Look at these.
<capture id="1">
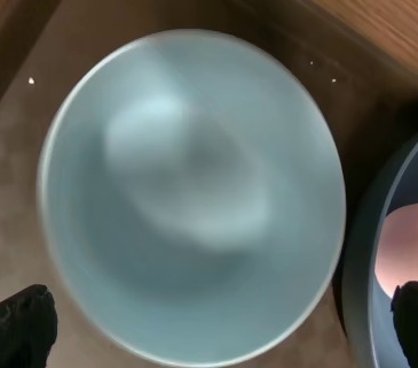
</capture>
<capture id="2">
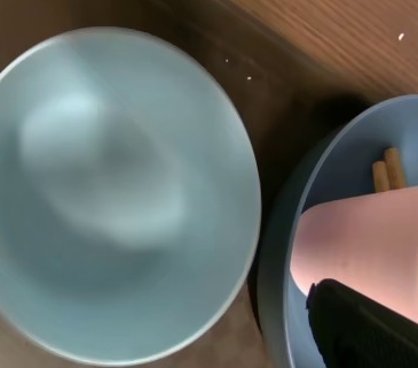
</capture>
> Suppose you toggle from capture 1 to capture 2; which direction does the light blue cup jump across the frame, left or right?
left
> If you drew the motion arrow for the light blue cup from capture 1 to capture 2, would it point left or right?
left
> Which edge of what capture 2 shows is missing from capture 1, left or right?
right
